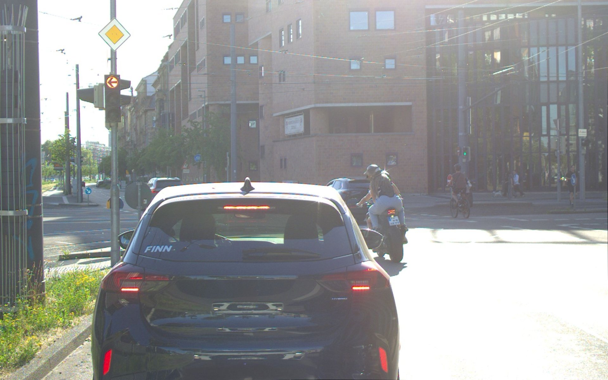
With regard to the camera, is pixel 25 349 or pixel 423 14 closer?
pixel 25 349

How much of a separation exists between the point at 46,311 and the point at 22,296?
684mm

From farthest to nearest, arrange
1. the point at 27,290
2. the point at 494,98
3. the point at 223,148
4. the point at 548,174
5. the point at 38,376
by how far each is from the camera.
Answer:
the point at 223,148, the point at 548,174, the point at 494,98, the point at 27,290, the point at 38,376

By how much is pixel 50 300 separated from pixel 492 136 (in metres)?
64.3

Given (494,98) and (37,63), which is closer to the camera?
(37,63)

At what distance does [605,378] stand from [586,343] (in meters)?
1.79

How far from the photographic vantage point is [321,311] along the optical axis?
18.0ft

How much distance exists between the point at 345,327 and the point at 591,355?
14.2 feet

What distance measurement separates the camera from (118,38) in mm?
18358

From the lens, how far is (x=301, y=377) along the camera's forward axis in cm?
561

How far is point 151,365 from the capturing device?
5.65 metres

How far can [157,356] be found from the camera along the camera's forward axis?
561 centimetres

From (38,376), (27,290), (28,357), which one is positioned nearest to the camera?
(38,376)

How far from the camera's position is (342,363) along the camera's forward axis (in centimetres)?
566

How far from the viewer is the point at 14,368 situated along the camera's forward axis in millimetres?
8021

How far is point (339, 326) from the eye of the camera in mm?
5507

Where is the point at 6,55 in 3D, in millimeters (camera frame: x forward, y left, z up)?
(11063, 3013, 1318)

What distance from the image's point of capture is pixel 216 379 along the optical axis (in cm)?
543

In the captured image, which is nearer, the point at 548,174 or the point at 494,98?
the point at 494,98

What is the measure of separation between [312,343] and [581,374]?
3.55 metres

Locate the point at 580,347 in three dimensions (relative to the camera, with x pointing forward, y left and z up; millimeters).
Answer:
(9616, -2467, -1419)

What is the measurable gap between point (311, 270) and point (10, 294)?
5.98 metres

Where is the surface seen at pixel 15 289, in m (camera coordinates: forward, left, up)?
(10.84, 2.86, -1.03)
